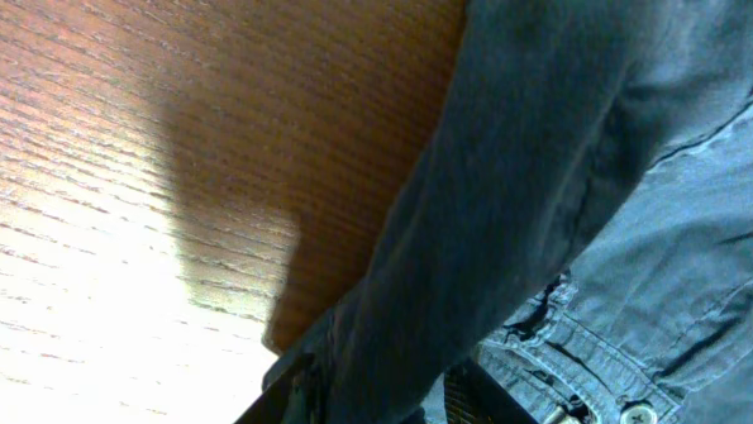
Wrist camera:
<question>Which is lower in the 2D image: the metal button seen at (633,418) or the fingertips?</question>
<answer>the metal button seen at (633,418)</answer>
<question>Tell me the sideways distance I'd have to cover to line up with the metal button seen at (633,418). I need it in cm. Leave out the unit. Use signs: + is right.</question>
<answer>10.2</answer>
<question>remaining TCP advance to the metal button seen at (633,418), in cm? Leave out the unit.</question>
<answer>4.5</answer>
